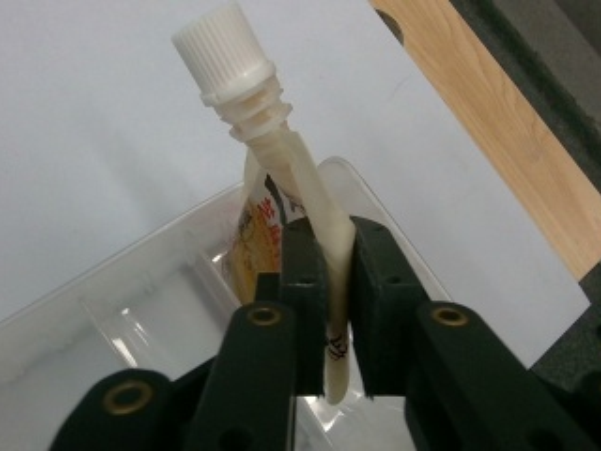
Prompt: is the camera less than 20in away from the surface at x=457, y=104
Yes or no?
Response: yes

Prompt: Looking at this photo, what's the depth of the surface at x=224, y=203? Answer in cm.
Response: 22.9cm

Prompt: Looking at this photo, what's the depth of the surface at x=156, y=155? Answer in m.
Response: 0.242m

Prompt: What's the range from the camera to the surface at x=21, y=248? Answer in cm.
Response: 21.3cm

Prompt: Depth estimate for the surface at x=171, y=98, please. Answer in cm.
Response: 25.2cm

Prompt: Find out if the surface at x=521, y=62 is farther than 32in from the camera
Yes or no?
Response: yes

